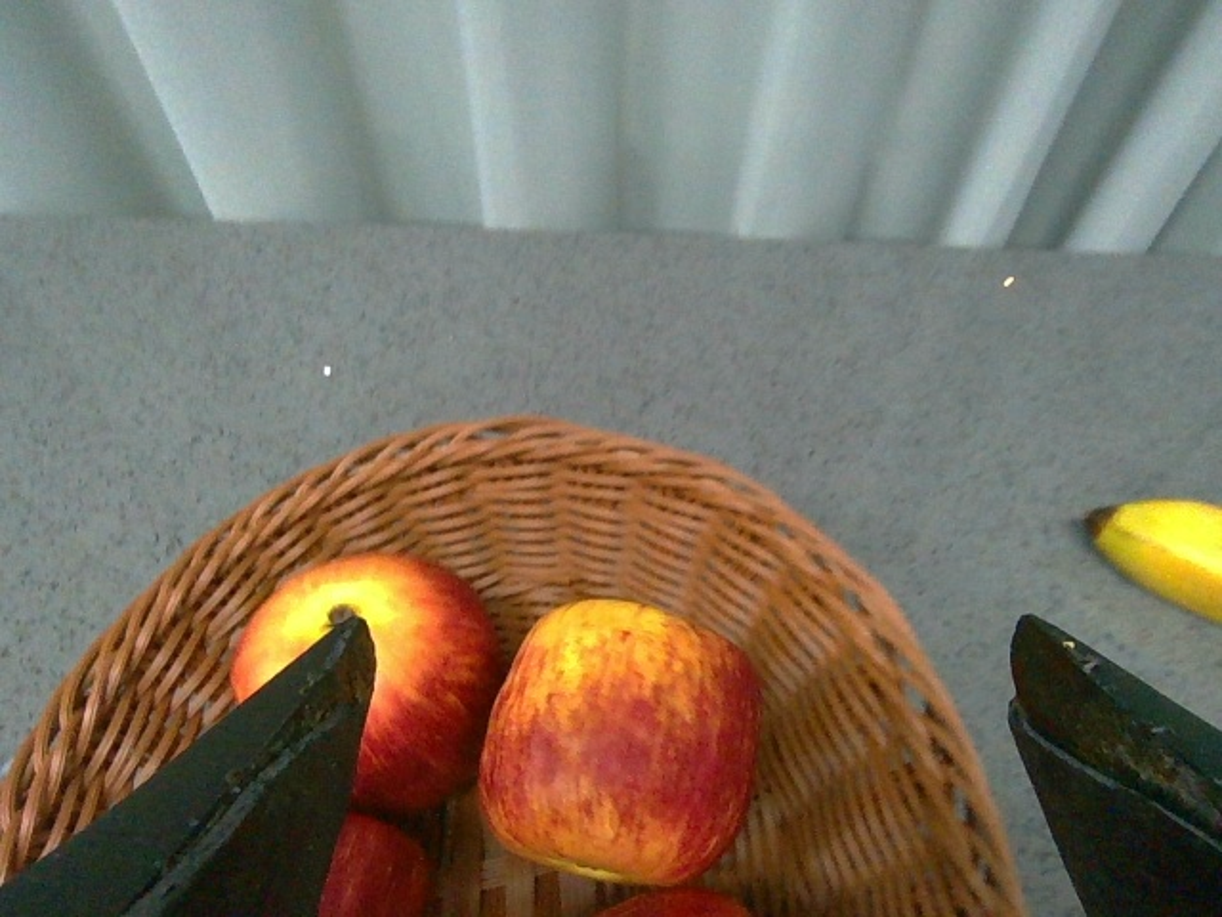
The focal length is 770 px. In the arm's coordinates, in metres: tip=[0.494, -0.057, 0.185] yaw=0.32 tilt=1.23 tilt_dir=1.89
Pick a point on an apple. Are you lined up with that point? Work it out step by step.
Apple: at (623, 734)
Going straight down, the gripper lands at: (642, 822)
Offset right in the image ≈ -0.004 m
Offset up in the image ≈ 0.018 m
Image right, in the arm's axes = (cos(yaw), sin(yaw)) = (cos(0.32), sin(0.32)) = (0.949, 0.315)
Image up, in the arm's axes = (-sin(yaw), cos(yaw)) = (-0.315, 0.949)
Move = offset right × image right + offset up × image up = -0.004 × (0.949, 0.315) + 0.018 × (-0.315, 0.949) = (-0.009, 0.016) m
Target = tip + move = (0.494, -0.057) + (-0.009, 0.016) = (0.485, -0.041) m
Distance to move = √((-0.009)² + 0.016²) = 0.018 m
Lined up (within 0.02 m)? 0.018 < 0.02, so yes
